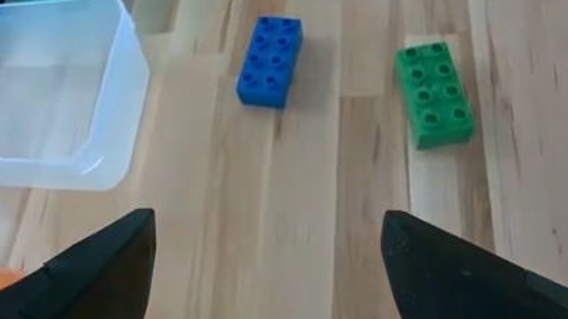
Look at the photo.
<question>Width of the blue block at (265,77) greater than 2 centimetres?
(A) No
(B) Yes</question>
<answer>B</answer>
